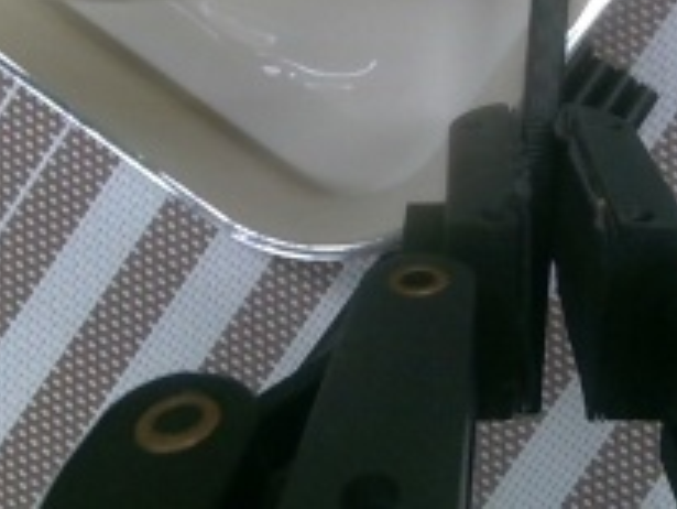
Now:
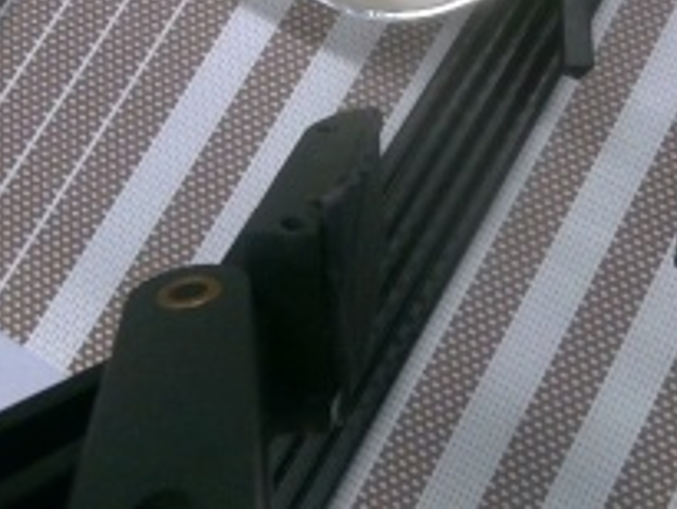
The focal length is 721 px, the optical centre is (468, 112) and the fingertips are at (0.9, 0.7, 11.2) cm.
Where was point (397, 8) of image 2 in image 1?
[289, 238]
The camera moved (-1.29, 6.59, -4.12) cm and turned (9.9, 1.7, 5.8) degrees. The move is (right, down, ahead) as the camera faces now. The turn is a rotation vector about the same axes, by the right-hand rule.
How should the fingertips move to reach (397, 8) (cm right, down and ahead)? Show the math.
In image 1: (289, 238)
Lens distortion: small
Corrected for the turn = (289, 238) rotated by (-9.9, -1.7, -5.8) degrees = (278, 393)
Parallax in y = 393 - 8 = 385 px
Pixels from centre = 393 - 112 = 281 px
Depth = (focal length × move down - pixels from centre × move ahead) / parallax = (721 × 6.59 - 281 × (-4.12)) / 385 = (4751.39 - (-1157.72)) / 385 = 5909.11 / 385 = 15.3 cm
Right of the camera = (x - centre x) × depth / focal length = (397 - 468) × 15.3 / 721 = -1.5 cm
Down from the camera = (y - centre y) × depth / focal length = (8 - 112) × 15.3 / 721 = -2.2 cm
Offset = (right, down, depth) - fingertips = (-1.5, -2.2, 15.3) - (0.9, 0.7, 11.2) = (-2.4, -2.9, 4.1) cm
Between the fingers? no
